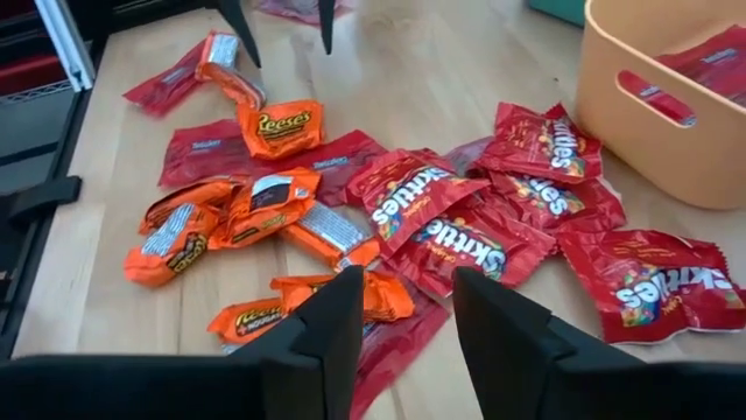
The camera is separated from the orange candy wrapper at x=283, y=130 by 298 millimetres.
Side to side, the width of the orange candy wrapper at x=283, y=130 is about 59 millimetres.
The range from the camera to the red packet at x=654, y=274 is 192 millimetres.
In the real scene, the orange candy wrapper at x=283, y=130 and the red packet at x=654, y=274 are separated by 258 millimetres, point to point.
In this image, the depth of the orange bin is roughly 200 millimetres.
